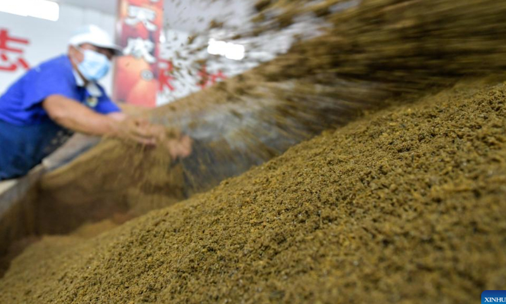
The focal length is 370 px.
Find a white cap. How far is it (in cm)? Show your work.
Pixel: (94, 38)
Endpoints: (74, 32), (121, 48)
Apparent size = sqrt((121 - 74)^2 + (48 - 32)^2) = 50 px
Physical size ≈ 25.0 cm
Depth = focal length * physical size / apparent size = 370 * 25.0 / 50 = 185.0 cm
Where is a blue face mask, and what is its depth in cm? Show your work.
Pixel: (93, 65)
Endpoints: (81, 50), (106, 74)
Apparent size = sqrt((106 - 81)^2 + (74 - 50)^2) = 35 px
Physical size ≈ 17.0 cm
Depth = focal length * physical size / apparent size = 370 * 17.0 / 35 = 179.7 cm
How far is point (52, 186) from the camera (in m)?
1.880
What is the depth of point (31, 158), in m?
1.775
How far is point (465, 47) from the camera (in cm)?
79.3
